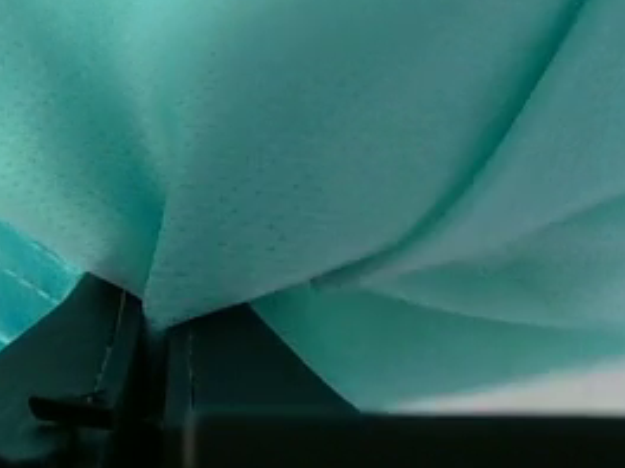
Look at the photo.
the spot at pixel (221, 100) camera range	0.12 metres
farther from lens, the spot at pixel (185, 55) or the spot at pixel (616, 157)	the spot at pixel (616, 157)
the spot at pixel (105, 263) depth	0.12 metres
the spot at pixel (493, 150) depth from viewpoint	0.15 metres
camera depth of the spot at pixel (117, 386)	0.08 metres
